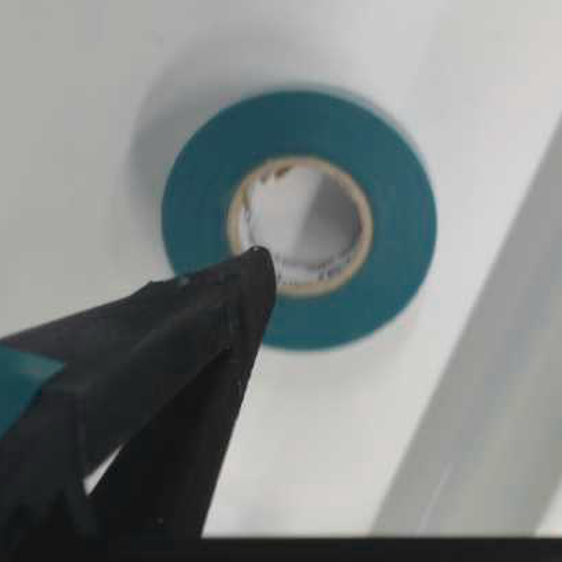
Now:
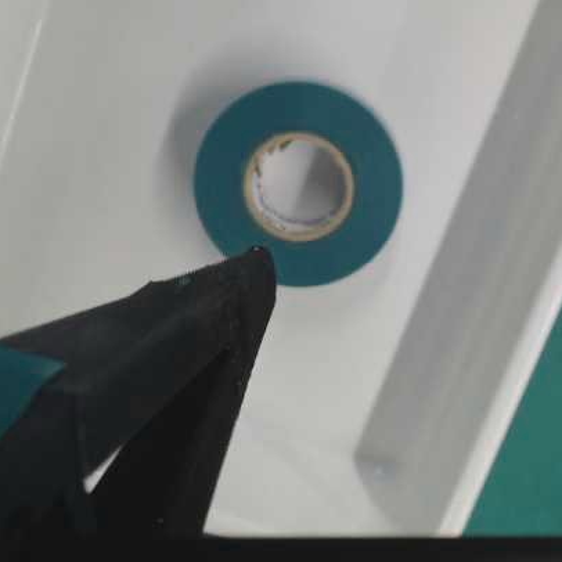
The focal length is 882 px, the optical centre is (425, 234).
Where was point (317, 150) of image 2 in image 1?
[324, 179]
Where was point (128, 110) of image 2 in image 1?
[79, 120]
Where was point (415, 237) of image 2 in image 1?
[448, 286]
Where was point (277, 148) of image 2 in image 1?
[272, 177]
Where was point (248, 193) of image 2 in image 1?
[233, 229]
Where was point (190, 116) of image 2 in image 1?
[160, 130]
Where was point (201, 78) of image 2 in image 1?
[174, 80]
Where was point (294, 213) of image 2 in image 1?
[293, 254]
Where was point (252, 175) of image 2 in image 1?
[239, 208]
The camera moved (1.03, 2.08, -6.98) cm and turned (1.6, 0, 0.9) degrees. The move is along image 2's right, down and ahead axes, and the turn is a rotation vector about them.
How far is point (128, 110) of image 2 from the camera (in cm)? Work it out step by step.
Same point in image 1: (79, 120)
Lens distortion: small
With the camera's turn undone = (79, 120) rotated by (-1.6, 0, -0.9) degrees = (79, 150)
Parallax in x = 79 - 128 = -49 px
Pixels from centre = 79 - 425 = -346 px
Depth = (focal length * move right - pixels from centre * move ahead) / parallax = (882 * 1.03 - (-346) * (-6.98)) / (-49) = (908.46 - 2415.08) / (-49) = -1506.62 / (-49) = 30.7 cm
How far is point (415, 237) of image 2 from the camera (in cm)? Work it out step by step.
Same point in image 1: (448, 286)
Lens distortion: small
With the camera's turn undone = (448, 286) rotated by (-1.6, 0, -0.9) degrees = (449, 310)
Parallax in y = 310 - 237 = 73 px
Pixels from centre = 310 - 234 = 76 px
Depth = (focal length * move down - pixels from centre * move ahead) / parallax = (882 * 2.08 - 76 * (-6.98)) / 73 = (1834.56 - (-530.48)) / 73 = 2365.04 / 73 = 32.4 cm
